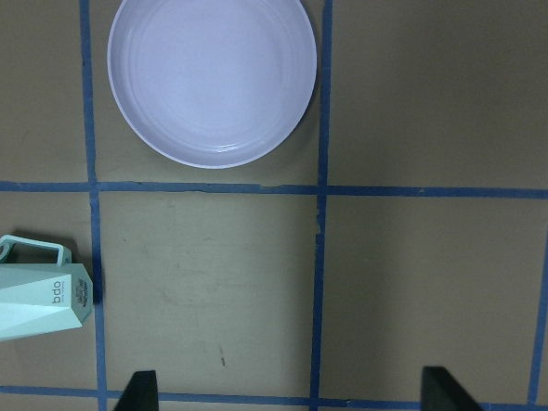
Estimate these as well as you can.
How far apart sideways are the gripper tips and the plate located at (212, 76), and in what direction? left: 2.2 inches
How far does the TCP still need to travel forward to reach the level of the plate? about 11.4 inches
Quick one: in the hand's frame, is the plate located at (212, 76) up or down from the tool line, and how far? up: 6.8 inches
